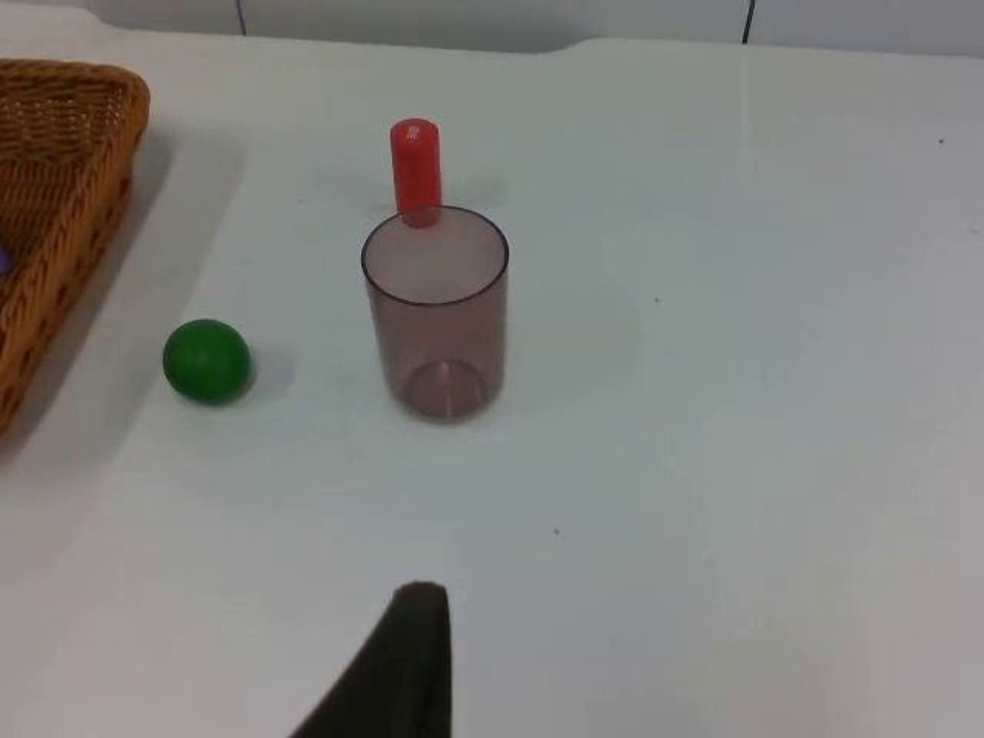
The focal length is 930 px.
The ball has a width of 0.046 metres.
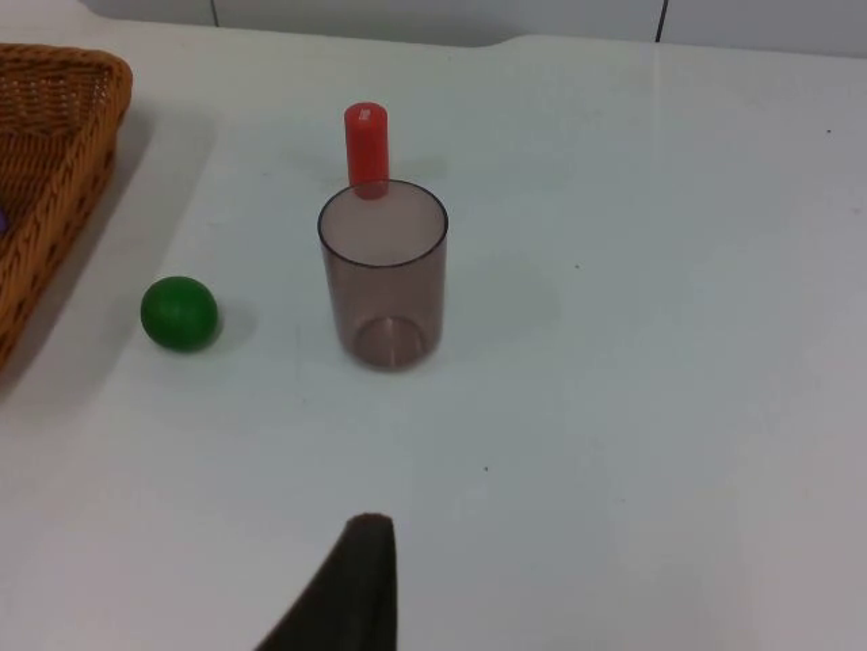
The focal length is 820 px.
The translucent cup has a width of 0.063 metres.
